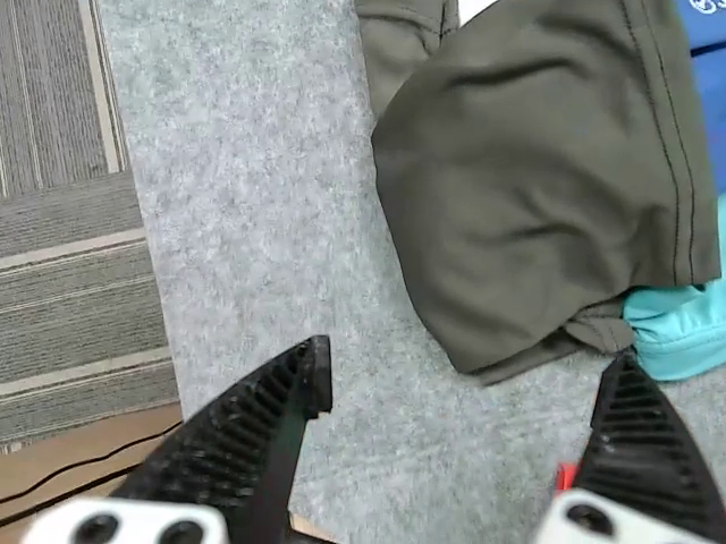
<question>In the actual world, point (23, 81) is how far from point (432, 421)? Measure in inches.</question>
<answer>51.5</answer>
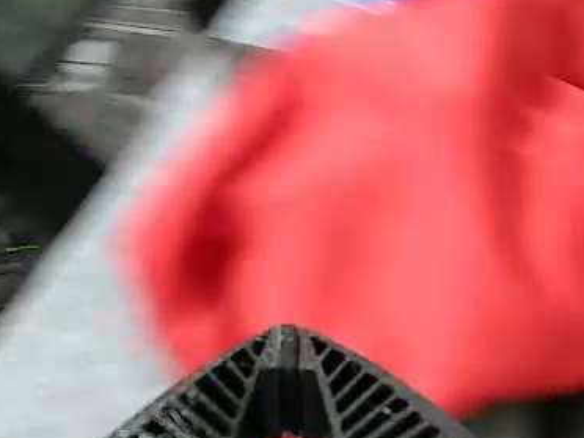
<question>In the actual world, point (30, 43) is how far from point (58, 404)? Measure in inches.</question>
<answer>101.6</answer>
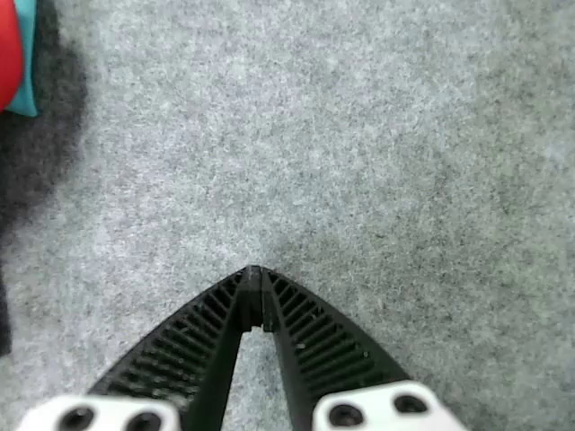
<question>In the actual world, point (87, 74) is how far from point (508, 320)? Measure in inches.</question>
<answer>6.3</answer>
